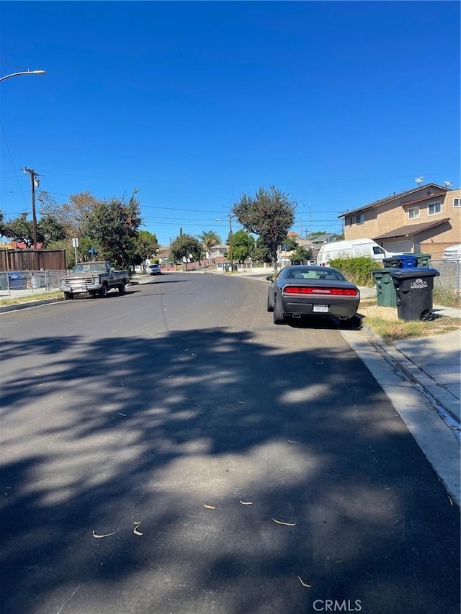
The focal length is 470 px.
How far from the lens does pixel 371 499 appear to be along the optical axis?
328 centimetres

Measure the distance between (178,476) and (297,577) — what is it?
1.38m

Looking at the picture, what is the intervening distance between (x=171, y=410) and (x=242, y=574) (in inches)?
105

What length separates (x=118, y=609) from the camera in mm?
2301

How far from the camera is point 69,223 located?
177 ft

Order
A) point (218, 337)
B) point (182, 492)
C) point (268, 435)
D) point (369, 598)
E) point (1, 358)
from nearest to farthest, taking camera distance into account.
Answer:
point (369, 598) → point (182, 492) → point (268, 435) → point (1, 358) → point (218, 337)

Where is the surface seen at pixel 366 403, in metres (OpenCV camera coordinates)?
(1.56, 1.11, 5.34)

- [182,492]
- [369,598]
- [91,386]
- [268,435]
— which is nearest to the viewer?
[369,598]

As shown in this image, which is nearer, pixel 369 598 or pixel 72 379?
pixel 369 598

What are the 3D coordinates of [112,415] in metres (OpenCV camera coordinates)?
(-1.27, 1.16, 4.98)

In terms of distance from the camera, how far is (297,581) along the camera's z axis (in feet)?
8.13

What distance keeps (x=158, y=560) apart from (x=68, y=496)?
1044mm

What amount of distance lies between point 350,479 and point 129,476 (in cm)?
171

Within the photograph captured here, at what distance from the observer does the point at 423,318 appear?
10312mm

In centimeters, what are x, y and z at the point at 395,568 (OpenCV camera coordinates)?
(92, 145, 258)

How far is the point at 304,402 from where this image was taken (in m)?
5.35

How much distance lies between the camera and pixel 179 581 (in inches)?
97.9

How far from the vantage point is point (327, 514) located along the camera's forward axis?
10.2ft

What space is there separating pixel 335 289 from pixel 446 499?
22.8 ft

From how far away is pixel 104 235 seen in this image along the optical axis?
3684 cm

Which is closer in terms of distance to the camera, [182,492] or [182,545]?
[182,545]

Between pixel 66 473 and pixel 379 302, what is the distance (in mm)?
11549

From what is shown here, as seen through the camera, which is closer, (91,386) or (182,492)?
(182,492)
